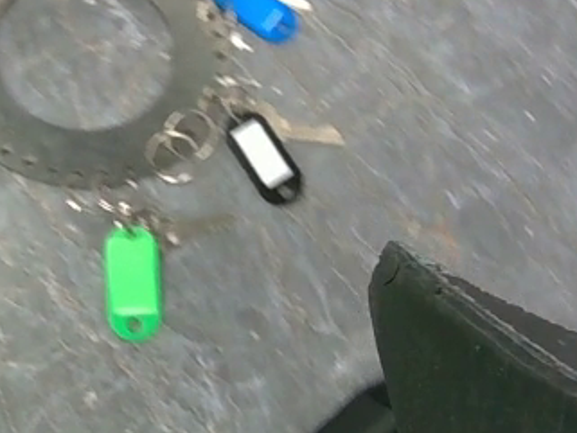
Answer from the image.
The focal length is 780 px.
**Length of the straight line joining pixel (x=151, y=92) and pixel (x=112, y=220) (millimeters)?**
Close to 66 mm.

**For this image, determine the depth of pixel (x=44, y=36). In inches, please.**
Somewhere near 13.7 in.

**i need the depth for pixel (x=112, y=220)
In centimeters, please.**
Pixel (x=112, y=220) sits about 33.3 cm away.

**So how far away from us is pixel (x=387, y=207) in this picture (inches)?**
Roughly 14.9 in from the viewpoint.

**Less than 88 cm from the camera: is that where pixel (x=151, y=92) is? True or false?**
true

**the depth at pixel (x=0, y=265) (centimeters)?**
The camera is 31.2 cm from pixel (x=0, y=265).

